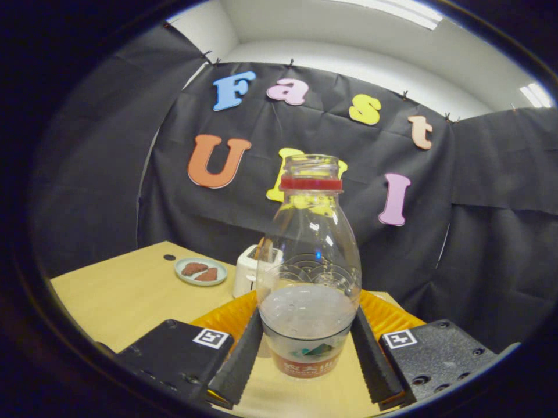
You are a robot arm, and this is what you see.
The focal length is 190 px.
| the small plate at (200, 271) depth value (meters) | 0.625 |
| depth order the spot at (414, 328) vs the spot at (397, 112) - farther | spot at (397, 112) |
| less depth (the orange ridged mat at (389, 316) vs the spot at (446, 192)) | orange ridged mat at (389, 316) |
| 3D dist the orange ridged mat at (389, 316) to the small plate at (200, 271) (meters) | 0.678 |
